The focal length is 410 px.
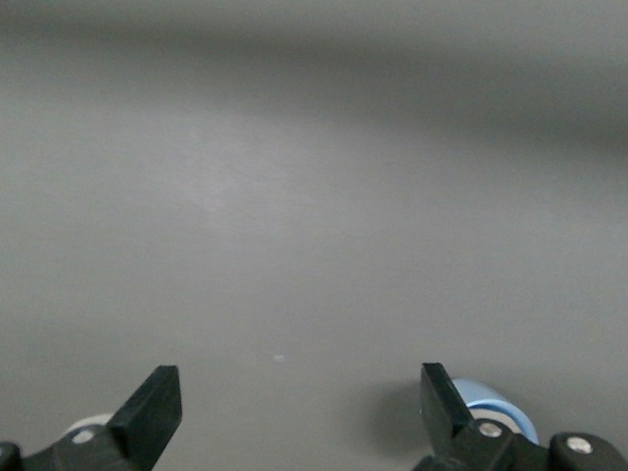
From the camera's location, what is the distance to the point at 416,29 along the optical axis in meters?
0.465

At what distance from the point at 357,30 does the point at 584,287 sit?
381 mm

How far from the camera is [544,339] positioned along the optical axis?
1.408 ft

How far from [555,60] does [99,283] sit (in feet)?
1.899

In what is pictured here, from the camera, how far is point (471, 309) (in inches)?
17.33

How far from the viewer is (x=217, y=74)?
490 millimetres

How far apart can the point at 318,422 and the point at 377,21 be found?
0.459 m

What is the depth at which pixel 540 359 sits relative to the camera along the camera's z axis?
42.8cm

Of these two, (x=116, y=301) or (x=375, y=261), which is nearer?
(x=375, y=261)

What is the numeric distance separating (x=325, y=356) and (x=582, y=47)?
446mm

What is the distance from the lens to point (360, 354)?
0.451 metres

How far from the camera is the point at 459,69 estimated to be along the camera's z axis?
17.99 inches

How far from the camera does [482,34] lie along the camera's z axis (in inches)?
17.96

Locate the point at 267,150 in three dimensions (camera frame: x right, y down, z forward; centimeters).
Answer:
(-5.3, -9.8, 47.7)

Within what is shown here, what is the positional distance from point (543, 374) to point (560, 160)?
23.2 cm

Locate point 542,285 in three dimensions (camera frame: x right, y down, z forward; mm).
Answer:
(245, 54, 433)

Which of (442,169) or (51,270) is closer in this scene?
(442,169)

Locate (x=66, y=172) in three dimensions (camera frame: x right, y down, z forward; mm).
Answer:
(-298, -76, 504)

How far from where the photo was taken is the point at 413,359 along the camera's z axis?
1.457 ft

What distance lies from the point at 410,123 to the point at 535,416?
34.4cm

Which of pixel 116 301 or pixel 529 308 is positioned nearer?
pixel 529 308
